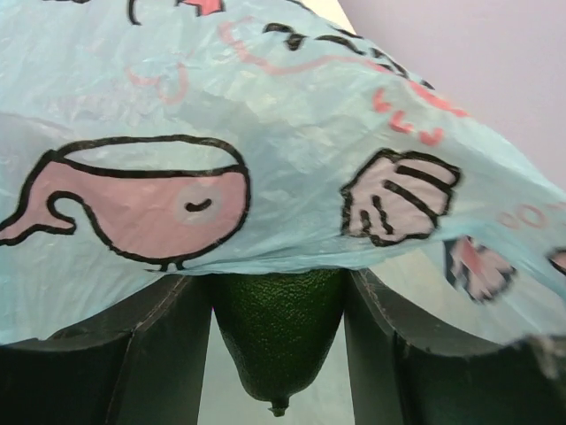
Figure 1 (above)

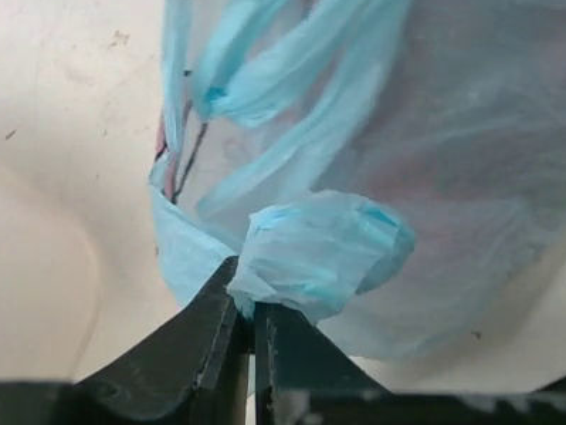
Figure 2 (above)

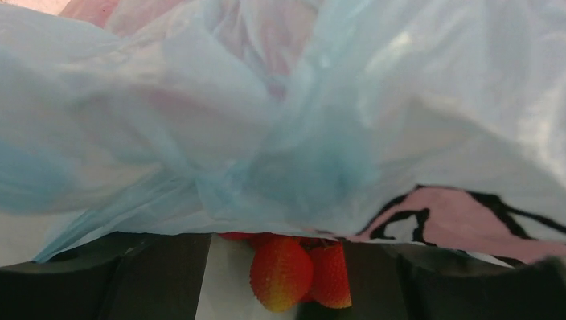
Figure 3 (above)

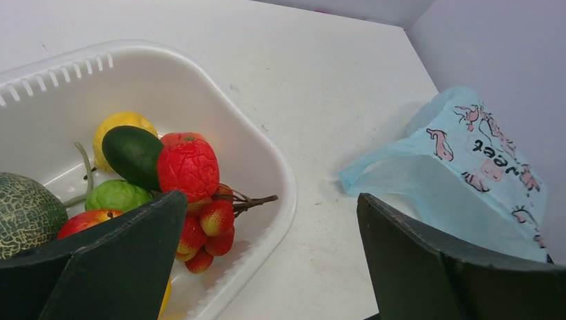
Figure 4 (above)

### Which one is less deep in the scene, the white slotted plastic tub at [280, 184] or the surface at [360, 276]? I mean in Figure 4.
the white slotted plastic tub at [280, 184]

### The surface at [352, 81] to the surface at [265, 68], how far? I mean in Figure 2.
33 mm

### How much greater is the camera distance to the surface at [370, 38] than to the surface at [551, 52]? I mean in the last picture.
169 mm

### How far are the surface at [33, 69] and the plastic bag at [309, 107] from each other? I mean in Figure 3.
56 mm

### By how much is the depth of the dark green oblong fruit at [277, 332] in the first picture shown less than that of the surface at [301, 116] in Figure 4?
489 mm

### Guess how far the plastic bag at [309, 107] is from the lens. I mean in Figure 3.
67 mm

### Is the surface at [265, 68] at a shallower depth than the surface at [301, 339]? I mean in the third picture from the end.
no

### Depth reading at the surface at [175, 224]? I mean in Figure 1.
99 mm

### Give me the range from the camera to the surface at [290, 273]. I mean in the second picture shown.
112 mm

